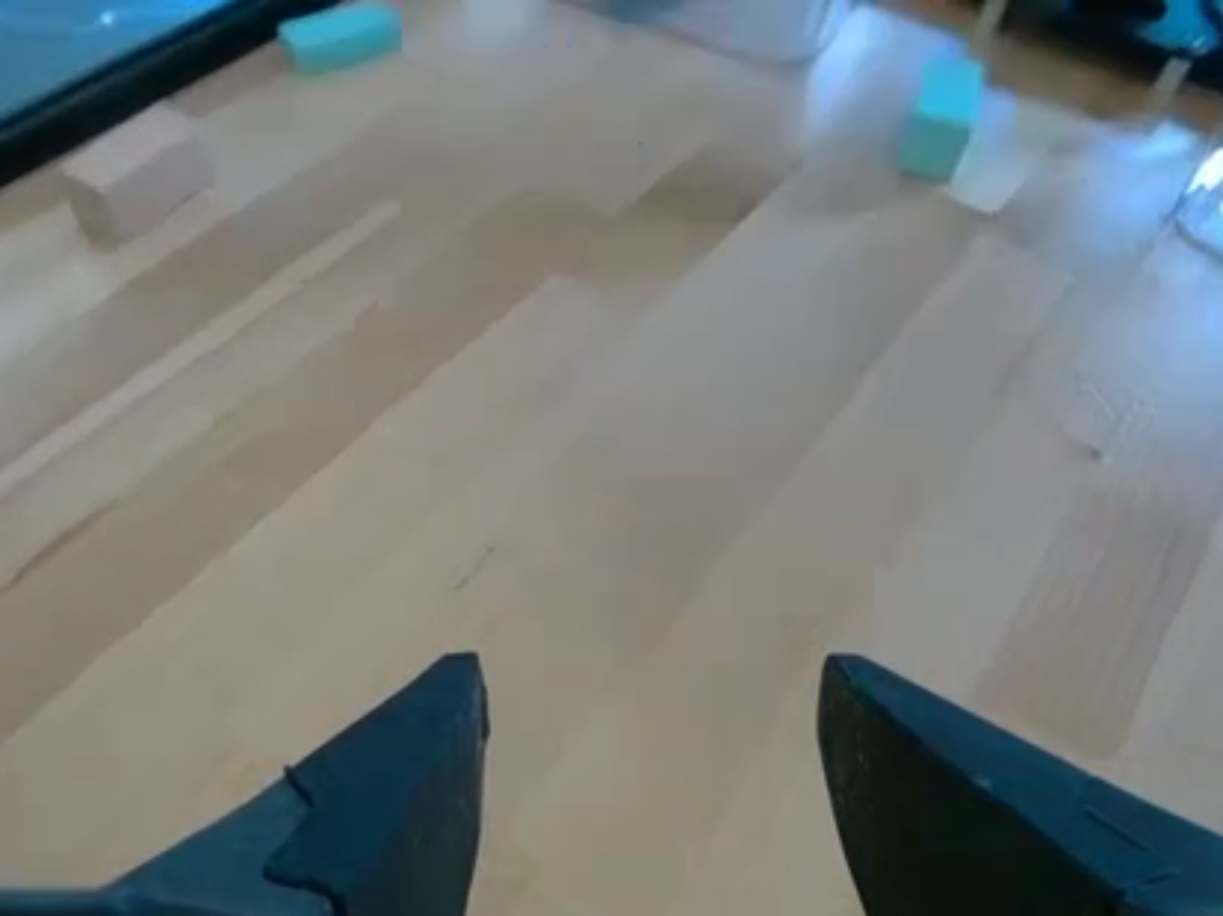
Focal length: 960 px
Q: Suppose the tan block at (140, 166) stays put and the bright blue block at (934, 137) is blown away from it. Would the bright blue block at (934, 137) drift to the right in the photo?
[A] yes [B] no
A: [A]
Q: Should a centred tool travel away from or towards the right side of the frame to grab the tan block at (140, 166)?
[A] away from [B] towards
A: [A]
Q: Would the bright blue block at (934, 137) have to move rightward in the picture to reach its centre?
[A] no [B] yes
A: [A]
